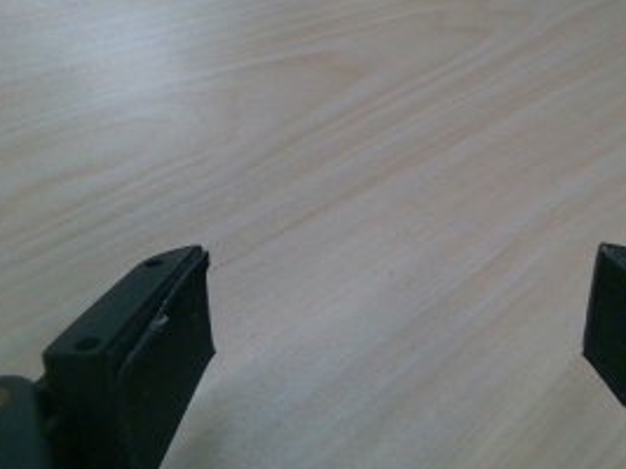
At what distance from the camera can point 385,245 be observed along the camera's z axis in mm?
163

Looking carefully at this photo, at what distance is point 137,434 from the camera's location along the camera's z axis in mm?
70

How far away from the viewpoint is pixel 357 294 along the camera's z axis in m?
0.151

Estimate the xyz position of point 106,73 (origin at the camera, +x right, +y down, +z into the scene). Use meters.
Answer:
(-0.075, -0.058, 0.191)

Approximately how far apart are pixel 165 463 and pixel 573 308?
12.7cm

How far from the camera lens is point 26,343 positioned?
0.131m

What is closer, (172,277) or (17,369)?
(172,277)

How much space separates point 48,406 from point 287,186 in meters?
0.114

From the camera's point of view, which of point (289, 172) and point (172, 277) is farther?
point (289, 172)

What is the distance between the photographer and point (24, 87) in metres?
0.182

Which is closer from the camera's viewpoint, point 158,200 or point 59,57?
point 158,200

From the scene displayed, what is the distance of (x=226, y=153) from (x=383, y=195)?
55 mm

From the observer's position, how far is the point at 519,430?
0.133m

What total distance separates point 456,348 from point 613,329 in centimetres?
6.3

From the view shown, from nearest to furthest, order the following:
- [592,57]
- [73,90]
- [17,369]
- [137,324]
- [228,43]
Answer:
[137,324] < [17,369] < [73,90] < [228,43] < [592,57]

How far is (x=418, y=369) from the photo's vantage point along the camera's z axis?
0.457 feet

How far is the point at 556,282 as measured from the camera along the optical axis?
0.532ft

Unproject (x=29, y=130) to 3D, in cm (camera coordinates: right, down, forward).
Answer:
(-9.1, -3.4, 17.1)

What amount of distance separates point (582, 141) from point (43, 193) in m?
0.201

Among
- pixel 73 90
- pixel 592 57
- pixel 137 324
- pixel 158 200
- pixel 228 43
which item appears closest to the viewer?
pixel 137 324

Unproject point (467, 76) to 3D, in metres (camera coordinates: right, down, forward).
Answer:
(0.069, -0.070, 0.222)

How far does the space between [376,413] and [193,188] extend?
89mm

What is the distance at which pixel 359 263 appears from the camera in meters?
0.157
